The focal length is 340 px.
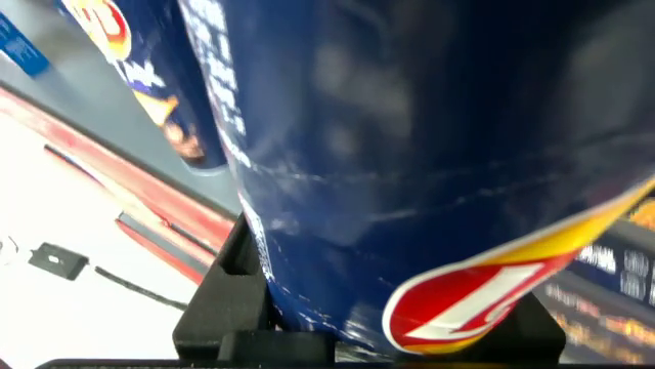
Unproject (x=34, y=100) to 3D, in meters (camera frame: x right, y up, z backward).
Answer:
(-0.382, 0.109, -0.432)

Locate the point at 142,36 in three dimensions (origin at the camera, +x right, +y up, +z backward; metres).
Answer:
(-0.099, 0.079, -0.178)

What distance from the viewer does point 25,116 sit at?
1.410 feet

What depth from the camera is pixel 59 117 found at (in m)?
0.412

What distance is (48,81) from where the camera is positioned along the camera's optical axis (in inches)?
17.69

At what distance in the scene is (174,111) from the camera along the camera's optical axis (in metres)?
0.223

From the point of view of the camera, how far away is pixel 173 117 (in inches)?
9.01

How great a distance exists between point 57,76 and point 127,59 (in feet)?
1.237

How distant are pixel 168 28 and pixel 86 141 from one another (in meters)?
0.286

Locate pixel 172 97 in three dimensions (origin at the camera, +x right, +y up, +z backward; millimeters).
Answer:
(-99, 56, -214)

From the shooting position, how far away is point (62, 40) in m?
0.498

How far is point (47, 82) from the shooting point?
450 millimetres

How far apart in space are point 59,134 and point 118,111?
7.5 centimetres

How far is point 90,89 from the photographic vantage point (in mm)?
432

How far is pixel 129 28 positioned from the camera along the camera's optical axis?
0.174 meters
